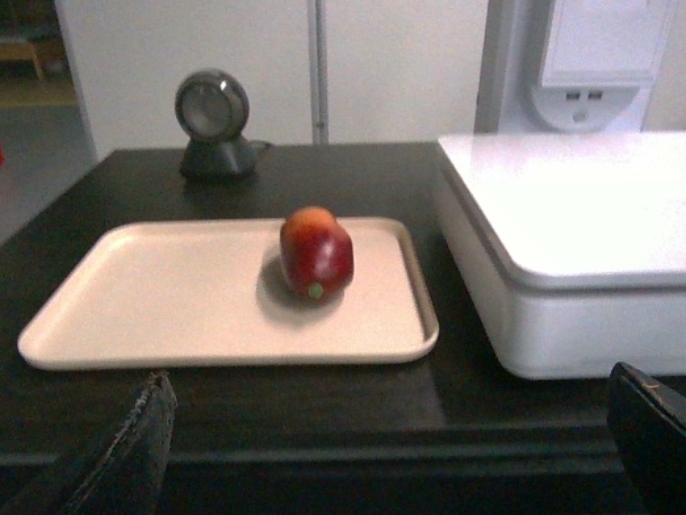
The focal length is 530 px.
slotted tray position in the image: Not in view.
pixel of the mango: (318, 256)
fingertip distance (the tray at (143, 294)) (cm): 38.9
